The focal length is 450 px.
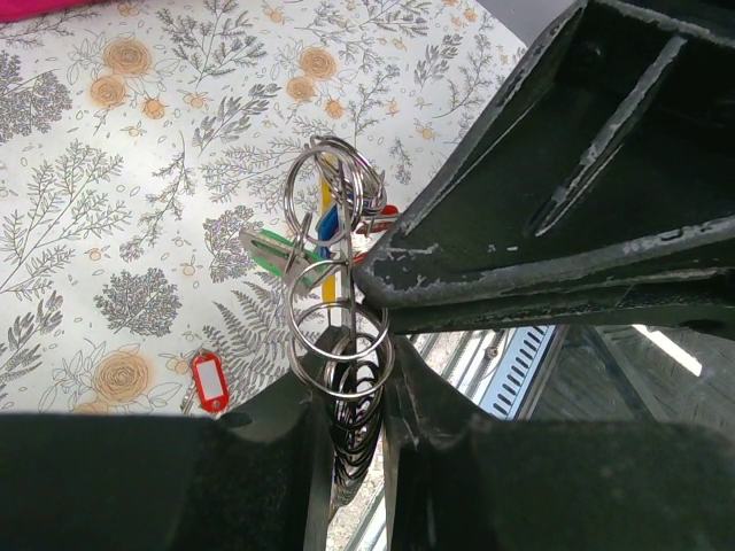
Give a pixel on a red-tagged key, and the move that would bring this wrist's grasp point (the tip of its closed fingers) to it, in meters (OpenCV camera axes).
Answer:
(207, 381), offset (-0.128, 0.062, 0.210)

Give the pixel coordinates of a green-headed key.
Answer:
(267, 247)

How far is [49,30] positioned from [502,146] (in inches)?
18.35

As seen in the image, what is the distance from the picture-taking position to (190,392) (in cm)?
35.7

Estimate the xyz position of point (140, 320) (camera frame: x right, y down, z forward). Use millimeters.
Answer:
(-185, 32, 358)

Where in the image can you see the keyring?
(337, 301)

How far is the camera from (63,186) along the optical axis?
36.3 centimetres

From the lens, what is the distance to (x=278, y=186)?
1.393 ft

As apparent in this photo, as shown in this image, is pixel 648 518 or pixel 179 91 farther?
pixel 179 91

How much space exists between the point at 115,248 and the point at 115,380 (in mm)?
107

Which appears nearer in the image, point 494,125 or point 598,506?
point 598,506

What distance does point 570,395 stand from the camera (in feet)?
1.566

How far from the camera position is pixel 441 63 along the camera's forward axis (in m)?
0.532

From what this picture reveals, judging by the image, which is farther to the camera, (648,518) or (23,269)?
(23,269)

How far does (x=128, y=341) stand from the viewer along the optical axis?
1.152 ft

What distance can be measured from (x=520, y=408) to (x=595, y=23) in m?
0.414

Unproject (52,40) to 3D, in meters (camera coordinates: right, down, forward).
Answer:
(-0.279, -0.211, 0.388)

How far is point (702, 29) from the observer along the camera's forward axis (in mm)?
86

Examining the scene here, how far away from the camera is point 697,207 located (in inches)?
3.36

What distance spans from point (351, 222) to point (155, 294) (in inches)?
12.14
